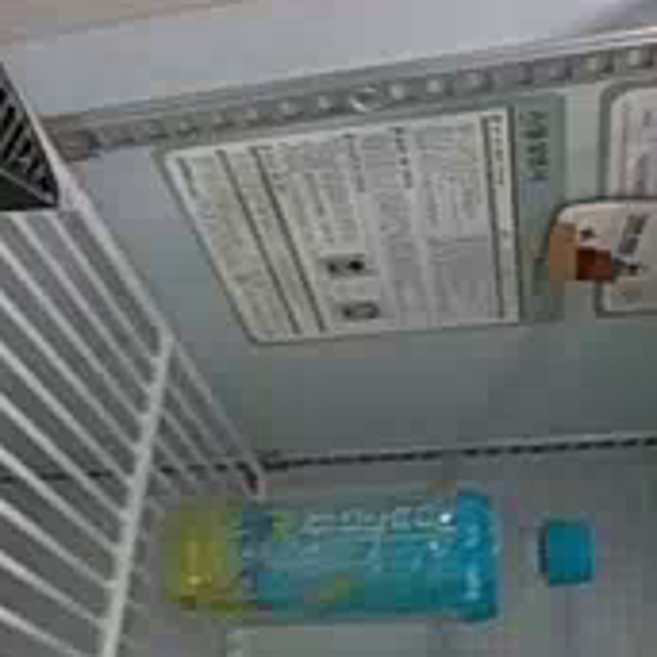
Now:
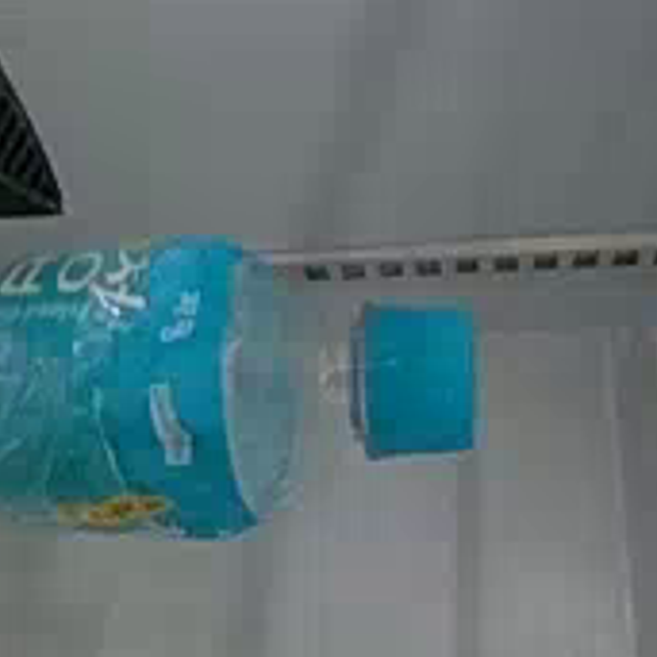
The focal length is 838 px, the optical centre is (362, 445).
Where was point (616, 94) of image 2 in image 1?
[644, 374]
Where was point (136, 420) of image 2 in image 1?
[458, 580]
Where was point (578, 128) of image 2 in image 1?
[624, 387]
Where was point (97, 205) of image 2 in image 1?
[350, 422]
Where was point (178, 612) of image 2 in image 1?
[402, 652]
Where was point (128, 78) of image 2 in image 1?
[387, 374]
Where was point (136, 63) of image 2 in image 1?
[393, 369]
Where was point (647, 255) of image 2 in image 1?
out of view
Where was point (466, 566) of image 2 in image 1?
[569, 619]
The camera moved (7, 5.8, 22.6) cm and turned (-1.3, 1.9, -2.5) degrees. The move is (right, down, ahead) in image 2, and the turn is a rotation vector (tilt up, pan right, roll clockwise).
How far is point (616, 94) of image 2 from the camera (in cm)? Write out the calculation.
Match in image 1: (644, 374)
Lens distortion: small
With the camera's turn undone = (644, 374) rotated by (1.3, -1.9, 2.5) degrees = (617, 367)
Parallax in y = 367 - 94 = 273 px
Pixels from centre = 367 - 445 = -78 px
Depth = (focal length * move down - pixels from centre * move ahead) / parallax = (838 * 5.8 - (-78) * 22.6) / 273 = (4860.4 - (-1762.8)) / 273 = 6623.2 / 273 = 24.3 cm
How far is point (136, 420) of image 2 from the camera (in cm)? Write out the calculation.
Match in image 1: (458, 580)
Lens distortion: small
With the camera's turn undone = (458, 580) rotated by (1.3, -1.9, 2.5) degrees = (424, 564)
Parallax in x = 424 - 136 = 288 px
Pixels from centre = 424 - 362 = 62 px
Depth = (focal length * move right - pixels from centre * move ahead) / parallax = (838 * 7 - 62 * 22.6) / 288 = (5866 - 1401.2) / 288 = 4464.8 / 288 = 15.5 cm
